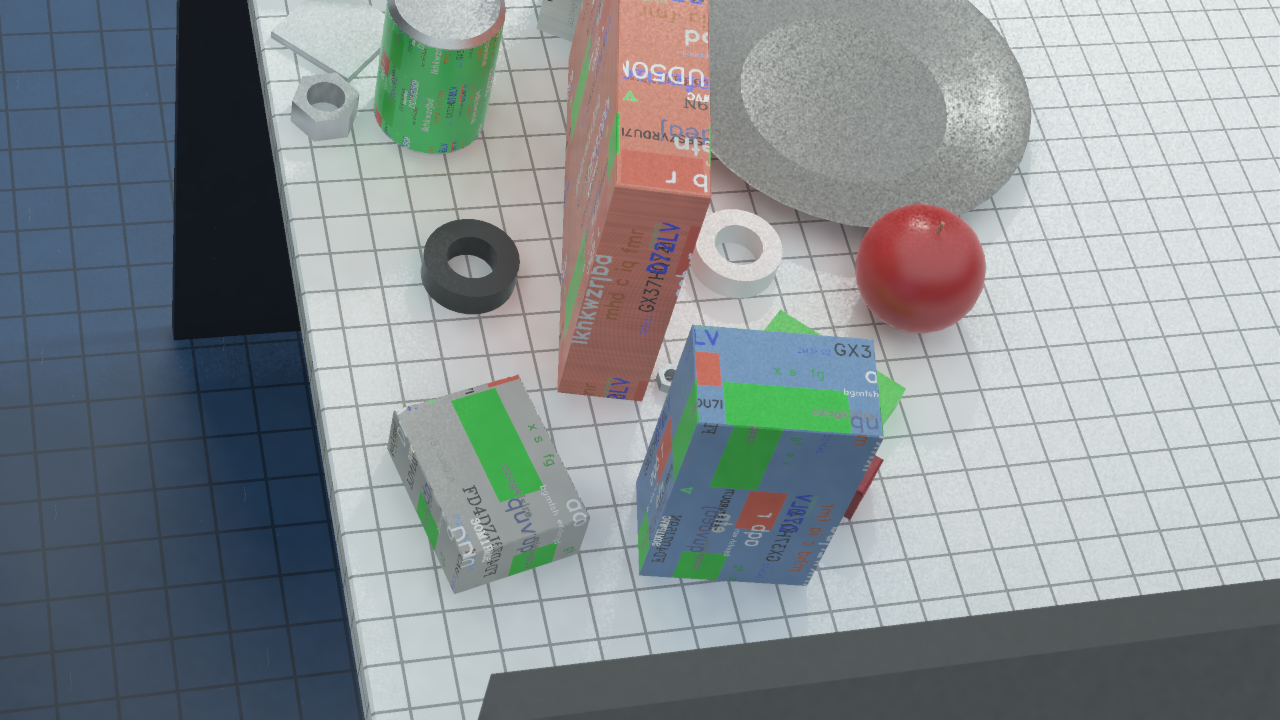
Q1. Compute the depth of the nut at (324, 93) in camera coordinates.
A) 266 cm B) 142 cm
A1. B)

Q2. Is the plate at (865, 104) or is the surface at (591, 194) the farther one from the camera?
A) the surface at (591, 194) B) the plate at (865, 104)
A2. B)

Q3. From this vantage point, how far off is the surface at (796, 329)?
A) 137 cm B) 209 cm
A3. A)

Q4. What's the camera-distance offset of the tile at (333, 34) beyond the surface at (414, 691)?
A) 25 cm B) 11 cm C) 17 cm
A4. A)

Q5. Tell me the distance from the viewpoint to the surface at (664, 358).
A) 137 cm B) 91 cm
A5. A)

Q6. What's the depth to the surface at (889, 449)?
A) 201 cm B) 136 cm
A6. B)

Q7. The surface at (554, 551) vs the surface at (843, 30), which is nearer the lens?
A) the surface at (843, 30) B) the surface at (554, 551)
A7. B)

